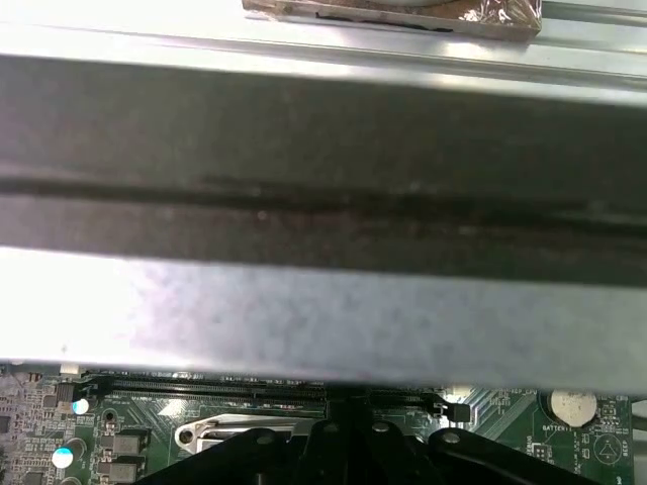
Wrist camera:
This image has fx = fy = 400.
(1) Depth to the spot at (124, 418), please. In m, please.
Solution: 0.163 meters.
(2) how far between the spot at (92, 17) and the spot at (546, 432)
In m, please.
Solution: 0.300 meters.
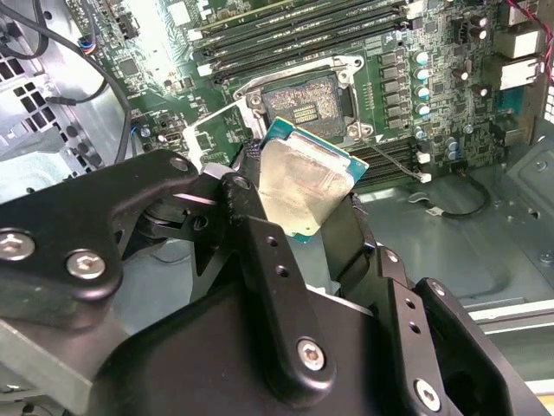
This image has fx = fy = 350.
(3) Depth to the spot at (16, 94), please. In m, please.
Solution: 0.257 meters.
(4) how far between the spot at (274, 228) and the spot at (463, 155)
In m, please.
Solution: 0.268 meters.
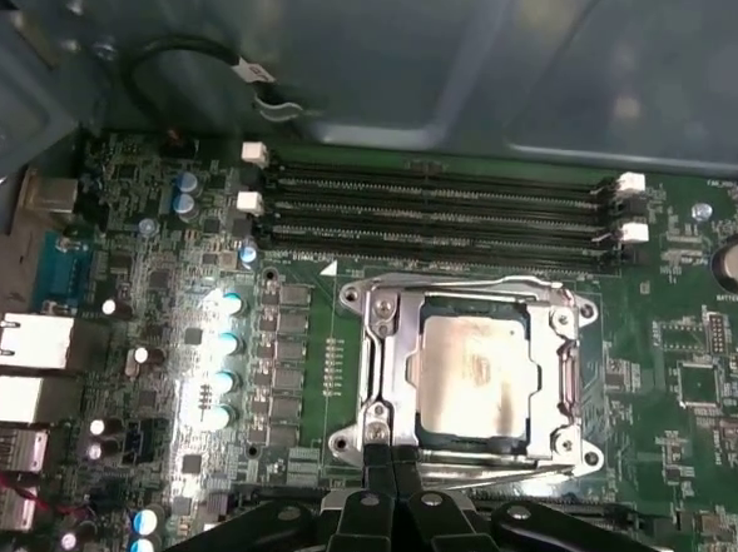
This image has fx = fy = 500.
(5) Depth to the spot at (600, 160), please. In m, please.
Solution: 0.209 meters.
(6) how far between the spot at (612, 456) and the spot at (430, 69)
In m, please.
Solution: 0.156 meters.
